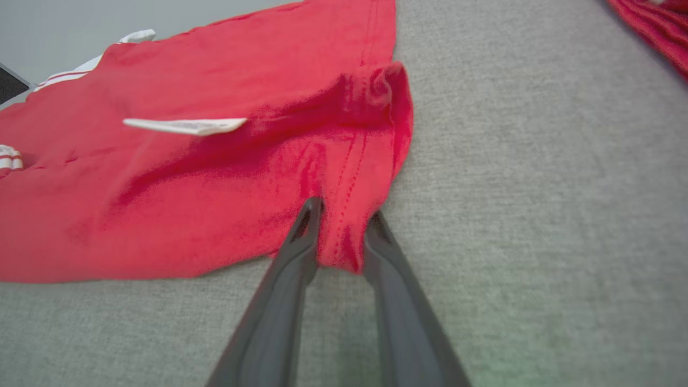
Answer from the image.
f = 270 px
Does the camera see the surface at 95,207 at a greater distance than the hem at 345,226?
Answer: yes
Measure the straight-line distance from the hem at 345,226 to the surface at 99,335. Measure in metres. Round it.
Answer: The distance is about 0.12 metres.
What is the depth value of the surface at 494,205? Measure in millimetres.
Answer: 92 millimetres.
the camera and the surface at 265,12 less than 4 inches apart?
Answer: no
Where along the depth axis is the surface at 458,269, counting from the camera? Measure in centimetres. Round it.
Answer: The depth is 9 centimetres.
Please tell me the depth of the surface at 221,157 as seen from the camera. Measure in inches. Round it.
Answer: 5 inches from the camera.
